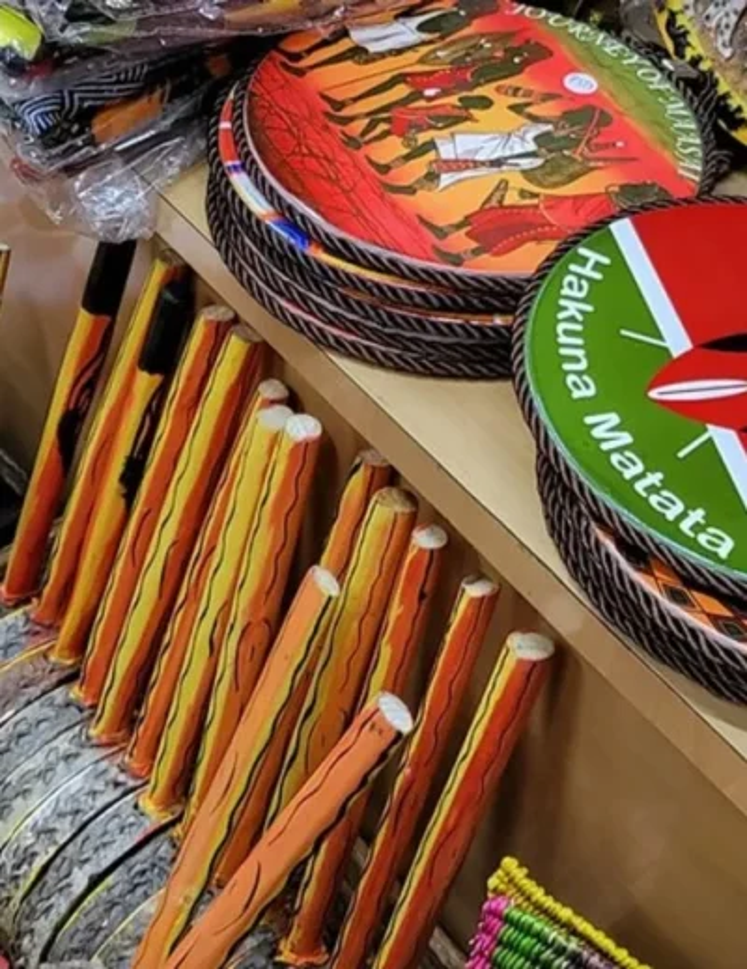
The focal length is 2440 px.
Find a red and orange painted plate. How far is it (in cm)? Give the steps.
Pixel: (340, 267)
Opposite edges: (217, 148), (486, 331)
Span in the image = √((486 - 217)² + (331 - 148)²) = 325 px
Physical span ≈ 14.7 cm
Distance from the camera = focal length × physical span / span in the image = 2440 × 14.7 / 325 = 110.4 cm
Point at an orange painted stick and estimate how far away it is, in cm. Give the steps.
Pixel: (380, 682)
Opposite edges: (297, 962), (436, 525)
Span in the image = √((436 - 297)² + (962 - 525)²) = 459 px
Physical span ≈ 22.4 cm
Distance from the camera = focal length × physical span / span in the image = 2440 × 22.4 / 459 = 119.1 cm
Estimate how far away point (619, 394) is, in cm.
102.7
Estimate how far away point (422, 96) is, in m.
1.198
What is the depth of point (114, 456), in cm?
133.4
